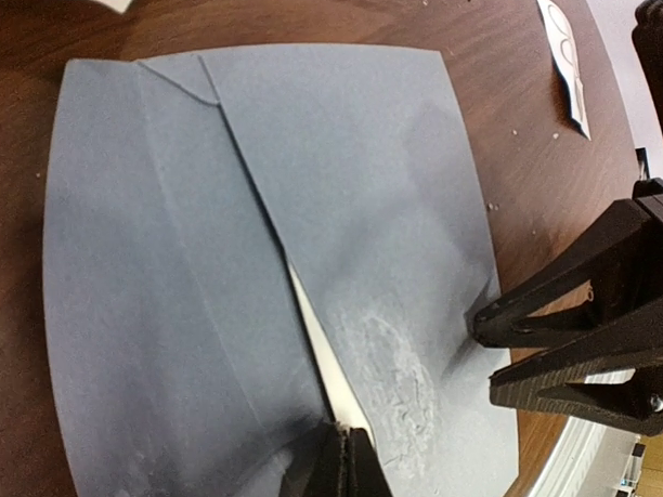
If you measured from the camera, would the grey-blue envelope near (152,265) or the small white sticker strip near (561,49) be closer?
the grey-blue envelope
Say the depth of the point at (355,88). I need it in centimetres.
approx. 10.1 cm
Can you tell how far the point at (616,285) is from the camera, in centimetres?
approx. 11.2 cm
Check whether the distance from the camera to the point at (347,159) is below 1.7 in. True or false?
false
